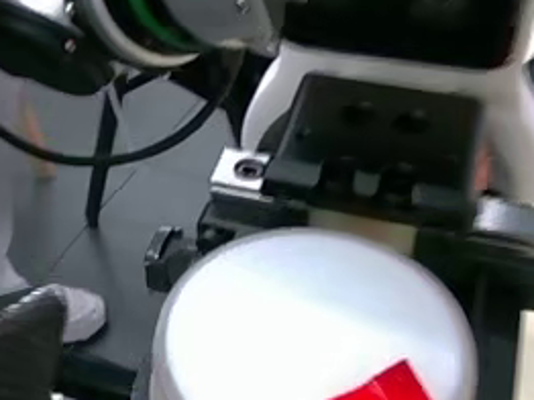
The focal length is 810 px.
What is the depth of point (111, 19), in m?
0.309
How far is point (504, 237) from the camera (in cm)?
13.7
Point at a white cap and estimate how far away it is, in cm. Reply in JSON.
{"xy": [288, 317], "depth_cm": 9.9}
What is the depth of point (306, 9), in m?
0.123
